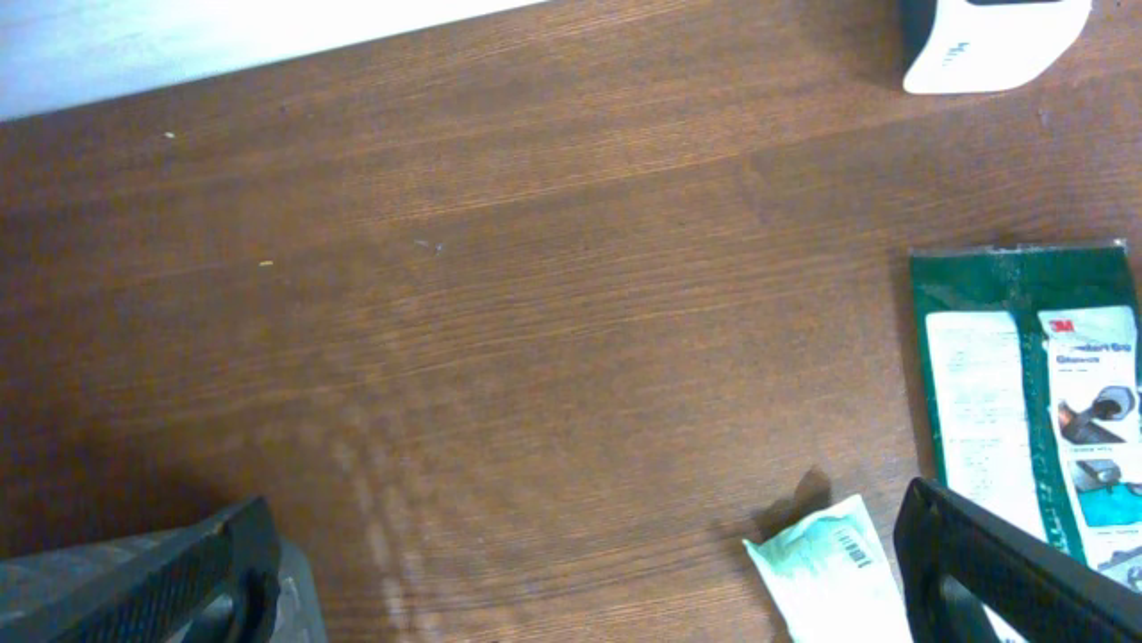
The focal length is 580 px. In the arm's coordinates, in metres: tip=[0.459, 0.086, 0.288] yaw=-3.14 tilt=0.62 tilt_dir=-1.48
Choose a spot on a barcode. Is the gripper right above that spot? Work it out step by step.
Barcode: at (850, 545)
Going straight down, the gripper lands at: (598, 443)
Gap right in the image ≈ 0.151 m
Gap up in the image ≈ -0.057 m
Image right, in the arm's axes = (cos(yaw), sin(yaw)) = (cos(-3.14), sin(-3.14)) = (-1.000, -0.002)
Image up, in the arm's axes = (-sin(yaw), cos(yaw)) = (0.002, -1.000)
Move = gap right × image right + gap up × image up = 0.151 × (-1.000, -0.002) + (-0.057) × (0.002, -1.000) = (-0.151, 0.057) m
New position = tip + move = (0.459, 0.086) + (-0.151, 0.057) = (0.308, 0.143) m
Distance to move = √((-0.151)² + 0.057²) = 0.161 m
Lined up (within 0.02 m)? 0.161 ≥ 0.02, so no
